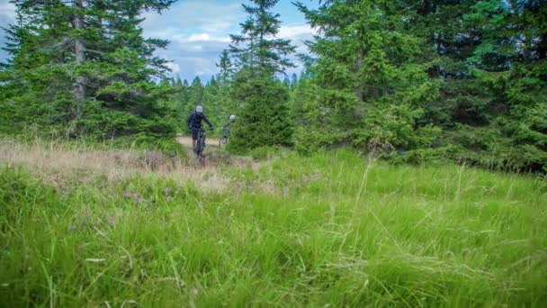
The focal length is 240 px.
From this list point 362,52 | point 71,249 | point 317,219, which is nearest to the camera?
point 71,249

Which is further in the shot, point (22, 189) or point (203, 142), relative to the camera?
point (203, 142)

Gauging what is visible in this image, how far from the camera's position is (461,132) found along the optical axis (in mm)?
9445

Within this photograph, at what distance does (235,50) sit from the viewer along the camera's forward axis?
2372 centimetres

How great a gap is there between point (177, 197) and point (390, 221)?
8.34 ft

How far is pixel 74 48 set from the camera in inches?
496

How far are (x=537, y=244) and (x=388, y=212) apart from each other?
4.03 ft

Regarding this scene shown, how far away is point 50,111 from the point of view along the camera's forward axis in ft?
36.3

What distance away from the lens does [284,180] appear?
16.0 feet

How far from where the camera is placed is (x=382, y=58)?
7207 millimetres

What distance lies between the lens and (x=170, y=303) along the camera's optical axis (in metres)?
1.34

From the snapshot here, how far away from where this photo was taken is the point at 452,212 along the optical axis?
300 centimetres

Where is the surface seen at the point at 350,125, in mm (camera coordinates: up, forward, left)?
(950, 8180, -2579)

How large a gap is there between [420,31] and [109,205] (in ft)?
43.5

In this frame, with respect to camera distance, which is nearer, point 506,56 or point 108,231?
point 108,231

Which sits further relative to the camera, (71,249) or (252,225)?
(252,225)

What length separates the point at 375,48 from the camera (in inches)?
291

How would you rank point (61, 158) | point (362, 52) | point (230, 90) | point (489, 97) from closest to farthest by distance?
point (61, 158), point (362, 52), point (489, 97), point (230, 90)

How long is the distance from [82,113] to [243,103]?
32.8ft

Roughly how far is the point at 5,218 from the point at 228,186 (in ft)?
7.53

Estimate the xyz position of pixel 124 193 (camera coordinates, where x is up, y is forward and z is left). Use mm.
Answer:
(-498, 3104, 1894)

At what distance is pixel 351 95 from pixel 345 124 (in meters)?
1.14

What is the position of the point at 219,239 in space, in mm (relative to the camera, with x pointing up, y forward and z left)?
(-706, 2025, 444)
